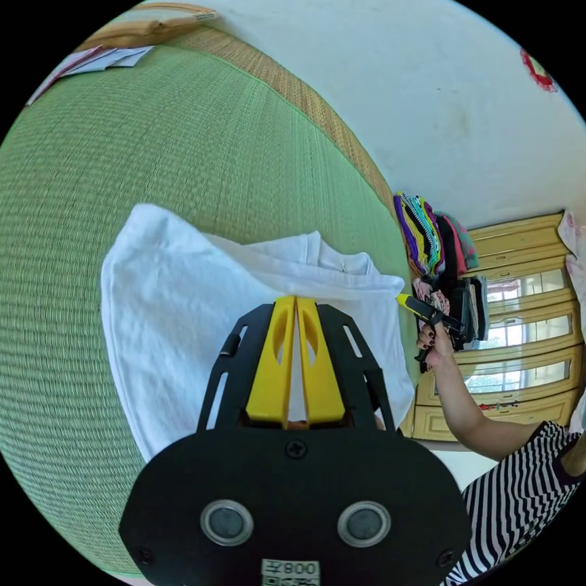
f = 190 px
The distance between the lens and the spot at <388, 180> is 959 millimeters.
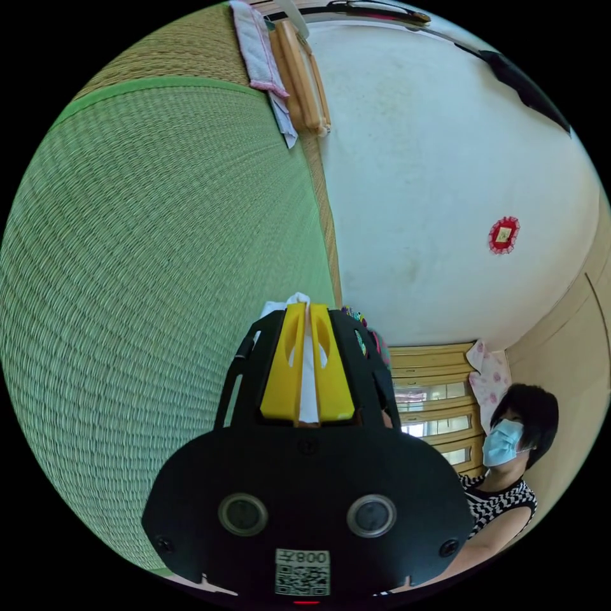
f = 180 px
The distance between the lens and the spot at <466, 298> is 1218 millimeters.
